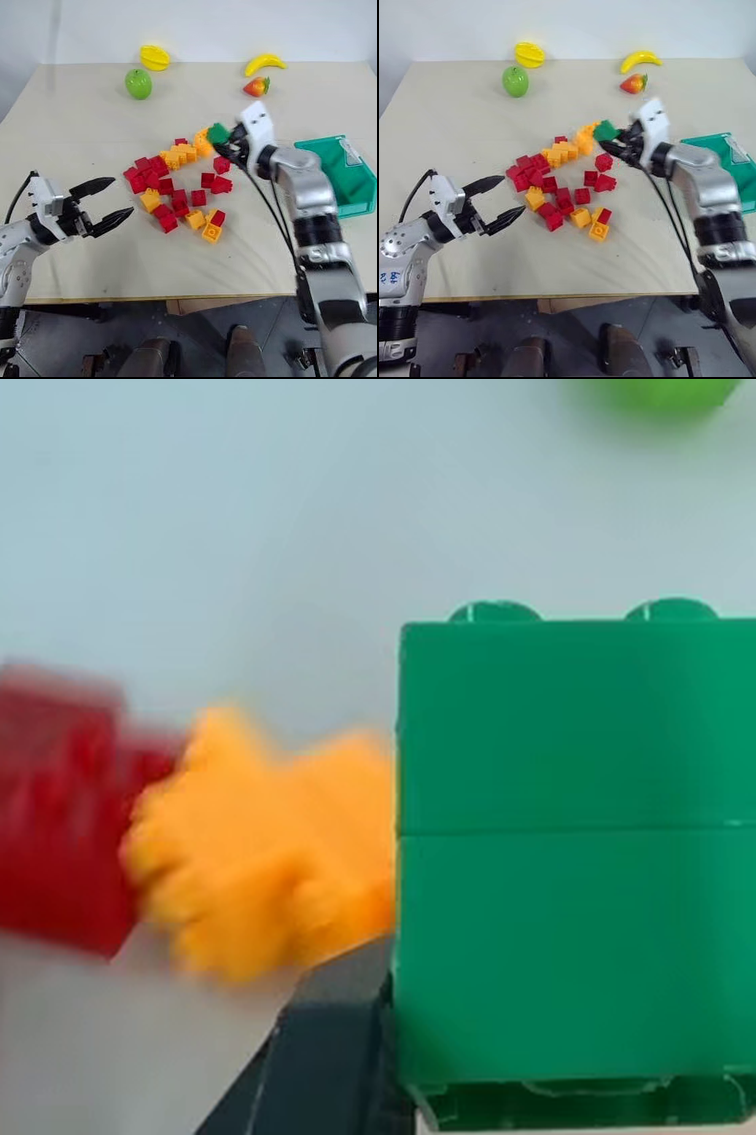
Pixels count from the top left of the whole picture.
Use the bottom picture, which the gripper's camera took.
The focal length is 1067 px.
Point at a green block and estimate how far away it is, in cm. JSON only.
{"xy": [601, 882], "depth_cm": 8.3}
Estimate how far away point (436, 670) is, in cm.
9.2
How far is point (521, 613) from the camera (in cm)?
9.6
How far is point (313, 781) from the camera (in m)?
0.181
